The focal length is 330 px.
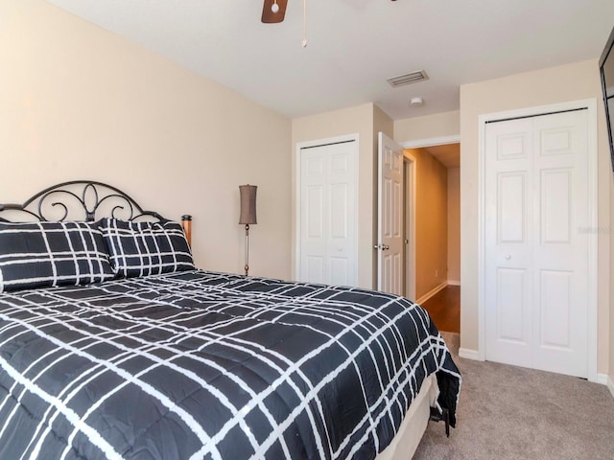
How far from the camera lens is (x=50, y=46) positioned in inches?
77.0

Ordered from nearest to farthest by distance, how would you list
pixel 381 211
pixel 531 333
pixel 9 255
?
1. pixel 9 255
2. pixel 531 333
3. pixel 381 211

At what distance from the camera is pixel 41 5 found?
6.30ft

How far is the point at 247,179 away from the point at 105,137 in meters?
1.39

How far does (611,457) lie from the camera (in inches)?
65.0

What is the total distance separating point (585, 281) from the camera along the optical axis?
256cm

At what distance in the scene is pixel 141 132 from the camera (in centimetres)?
241

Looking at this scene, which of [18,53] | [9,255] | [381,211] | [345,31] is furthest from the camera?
[381,211]

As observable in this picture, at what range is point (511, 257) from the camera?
2822 millimetres

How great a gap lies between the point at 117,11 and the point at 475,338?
361 centimetres

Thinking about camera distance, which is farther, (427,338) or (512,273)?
(512,273)

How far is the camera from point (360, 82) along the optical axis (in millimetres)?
2992

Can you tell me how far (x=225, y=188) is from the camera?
123 inches

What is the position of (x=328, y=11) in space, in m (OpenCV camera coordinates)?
(0.13, -1.32, 2.02)

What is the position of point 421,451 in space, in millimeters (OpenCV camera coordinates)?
(577, 1118, 1683)

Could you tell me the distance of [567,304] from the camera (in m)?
2.63

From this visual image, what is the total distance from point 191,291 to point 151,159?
1.33 metres

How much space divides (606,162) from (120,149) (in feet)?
11.5

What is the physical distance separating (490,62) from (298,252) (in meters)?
2.59

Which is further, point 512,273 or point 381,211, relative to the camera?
point 381,211

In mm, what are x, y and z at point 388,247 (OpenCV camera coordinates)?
(842, 184, 3471)

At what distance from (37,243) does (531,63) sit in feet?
11.5

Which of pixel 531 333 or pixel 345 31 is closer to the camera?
pixel 345 31
